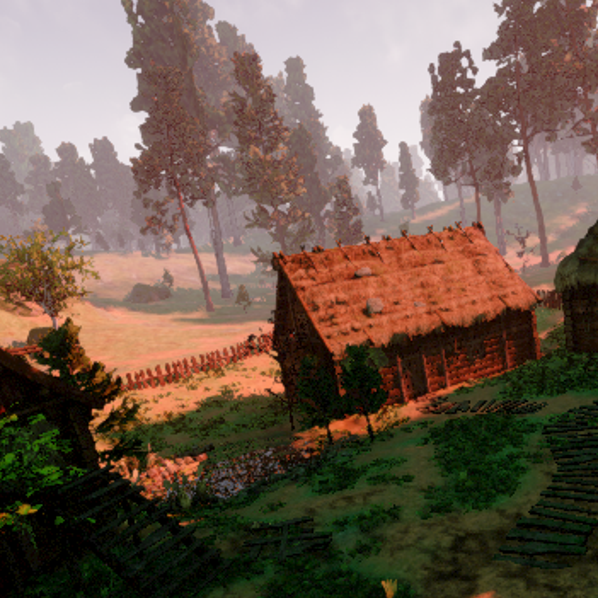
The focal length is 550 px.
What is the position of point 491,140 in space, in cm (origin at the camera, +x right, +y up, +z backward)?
(2504, 2001, -7093)

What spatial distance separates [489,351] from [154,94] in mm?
64068

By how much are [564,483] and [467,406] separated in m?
9.66

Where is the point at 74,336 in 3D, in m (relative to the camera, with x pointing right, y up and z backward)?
(-6.70, -1.32, -18.09)

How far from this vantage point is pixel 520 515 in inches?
410

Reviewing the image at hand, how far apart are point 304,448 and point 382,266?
10690mm

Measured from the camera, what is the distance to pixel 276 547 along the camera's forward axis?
11.4 meters

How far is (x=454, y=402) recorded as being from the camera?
72.2 ft

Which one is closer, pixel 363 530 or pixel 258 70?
pixel 363 530

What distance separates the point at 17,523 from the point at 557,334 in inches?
1098

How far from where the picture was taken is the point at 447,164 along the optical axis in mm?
79808

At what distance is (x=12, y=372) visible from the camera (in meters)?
13.5

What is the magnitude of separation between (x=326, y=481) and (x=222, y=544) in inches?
180

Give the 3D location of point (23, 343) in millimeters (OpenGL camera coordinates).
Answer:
(-24539, -4602, -54556)

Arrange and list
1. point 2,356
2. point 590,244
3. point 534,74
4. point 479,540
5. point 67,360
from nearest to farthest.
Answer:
point 479,540, point 2,356, point 67,360, point 590,244, point 534,74

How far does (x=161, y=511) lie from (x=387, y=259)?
2015 centimetres

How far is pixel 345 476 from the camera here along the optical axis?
15.9 meters

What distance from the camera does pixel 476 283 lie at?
93.1ft

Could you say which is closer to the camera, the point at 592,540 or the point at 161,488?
the point at 592,540

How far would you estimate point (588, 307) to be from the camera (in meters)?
23.6

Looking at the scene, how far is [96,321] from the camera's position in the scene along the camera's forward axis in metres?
65.1

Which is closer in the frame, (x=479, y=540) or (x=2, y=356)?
(x=479, y=540)

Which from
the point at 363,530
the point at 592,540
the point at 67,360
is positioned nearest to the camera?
the point at 592,540
